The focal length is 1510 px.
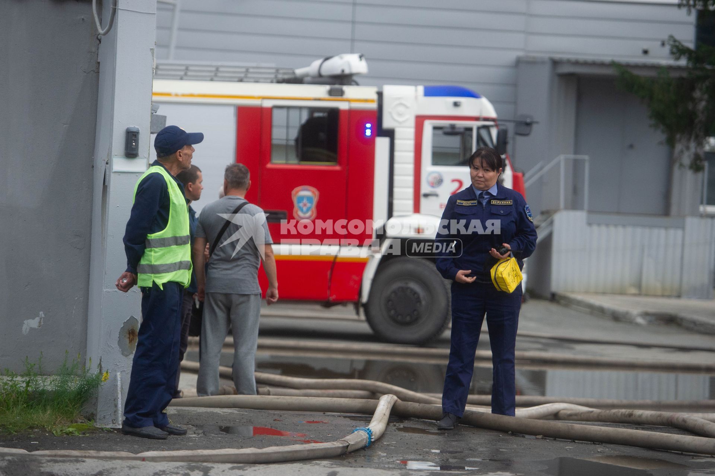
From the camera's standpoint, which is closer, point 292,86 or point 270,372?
point 270,372

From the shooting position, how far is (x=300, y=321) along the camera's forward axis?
2375 cm

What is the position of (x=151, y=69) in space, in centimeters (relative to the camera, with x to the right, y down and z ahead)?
(-123, -100, 897)

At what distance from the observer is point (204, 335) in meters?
11.8

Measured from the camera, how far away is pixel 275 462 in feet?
25.8

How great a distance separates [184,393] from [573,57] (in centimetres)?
2123

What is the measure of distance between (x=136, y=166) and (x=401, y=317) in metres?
10.1

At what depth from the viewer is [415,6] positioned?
32.0 m

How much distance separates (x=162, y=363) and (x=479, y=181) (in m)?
2.79

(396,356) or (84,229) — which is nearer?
(84,229)

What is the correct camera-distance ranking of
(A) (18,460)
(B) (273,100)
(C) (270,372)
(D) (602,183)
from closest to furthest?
(A) (18,460) < (C) (270,372) < (B) (273,100) < (D) (602,183)

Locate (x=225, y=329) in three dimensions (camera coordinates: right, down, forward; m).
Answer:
(-1.03, 0.72, 11.87)

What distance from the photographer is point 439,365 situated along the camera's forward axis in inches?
659

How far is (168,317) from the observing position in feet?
28.4

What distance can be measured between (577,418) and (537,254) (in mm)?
21154

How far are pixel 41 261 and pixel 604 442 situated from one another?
3.67 meters

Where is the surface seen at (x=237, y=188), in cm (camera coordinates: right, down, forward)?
(-95, -39, 1190)

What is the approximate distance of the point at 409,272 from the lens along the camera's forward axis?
1862cm

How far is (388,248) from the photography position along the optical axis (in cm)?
1855

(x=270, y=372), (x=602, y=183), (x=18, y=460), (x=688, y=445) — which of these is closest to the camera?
(x=18, y=460)

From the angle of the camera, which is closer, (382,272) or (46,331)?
(46,331)

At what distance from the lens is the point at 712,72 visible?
917 inches

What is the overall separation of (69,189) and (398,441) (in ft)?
8.54
